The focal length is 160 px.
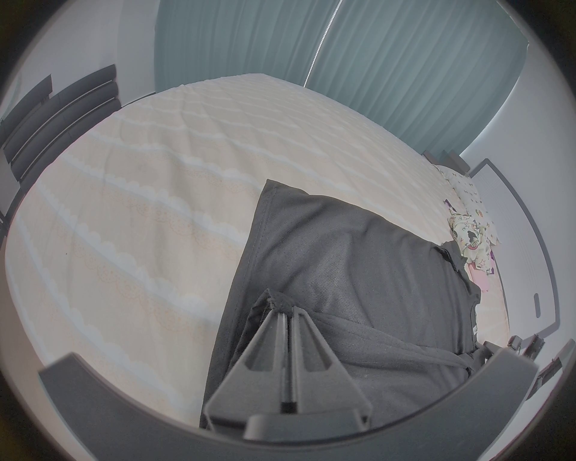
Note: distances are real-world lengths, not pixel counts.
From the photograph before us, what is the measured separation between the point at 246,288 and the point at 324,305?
73mm

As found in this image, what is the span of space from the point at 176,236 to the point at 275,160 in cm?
18.0

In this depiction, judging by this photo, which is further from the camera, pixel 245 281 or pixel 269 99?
pixel 269 99

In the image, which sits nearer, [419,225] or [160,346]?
[160,346]

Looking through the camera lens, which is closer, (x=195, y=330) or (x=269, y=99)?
(x=195, y=330)

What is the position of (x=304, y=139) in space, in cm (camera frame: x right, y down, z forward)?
(3.9, -19.6, 30.6)

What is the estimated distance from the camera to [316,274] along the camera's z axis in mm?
150

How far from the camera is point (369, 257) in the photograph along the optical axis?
183 millimetres

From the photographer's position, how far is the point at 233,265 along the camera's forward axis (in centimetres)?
13.8

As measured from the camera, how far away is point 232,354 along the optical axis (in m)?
0.10

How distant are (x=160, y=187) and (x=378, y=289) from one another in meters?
0.28

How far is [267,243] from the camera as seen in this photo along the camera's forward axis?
0.15 m

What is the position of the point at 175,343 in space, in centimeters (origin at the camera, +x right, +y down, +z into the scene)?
(-8.7, 8.8, 8.9)

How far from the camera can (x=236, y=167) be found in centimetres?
20.1

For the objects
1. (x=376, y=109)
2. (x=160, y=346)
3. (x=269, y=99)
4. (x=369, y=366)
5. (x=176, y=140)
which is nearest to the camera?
(x=160, y=346)

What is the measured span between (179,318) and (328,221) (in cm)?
18.2

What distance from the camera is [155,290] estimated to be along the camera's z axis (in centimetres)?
10.3

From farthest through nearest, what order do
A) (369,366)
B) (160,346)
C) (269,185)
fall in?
(269,185)
(369,366)
(160,346)

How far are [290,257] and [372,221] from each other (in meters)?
0.14

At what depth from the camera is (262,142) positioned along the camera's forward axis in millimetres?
253

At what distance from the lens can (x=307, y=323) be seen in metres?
0.07

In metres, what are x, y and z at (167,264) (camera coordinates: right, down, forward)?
(-0.106, 0.030, 0.116)

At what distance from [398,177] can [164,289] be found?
0.56 meters
